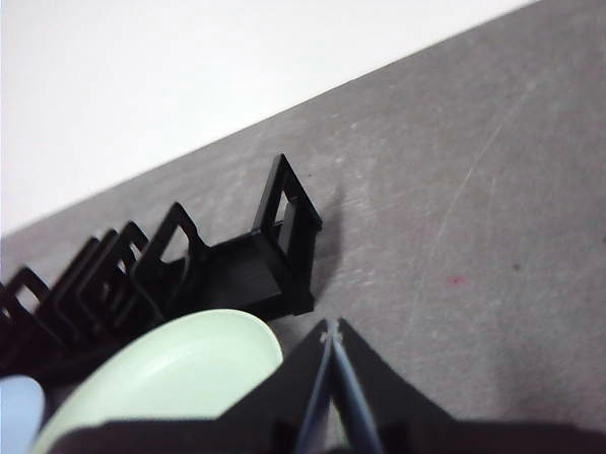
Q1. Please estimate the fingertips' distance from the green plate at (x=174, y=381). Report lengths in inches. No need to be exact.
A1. 9 in.

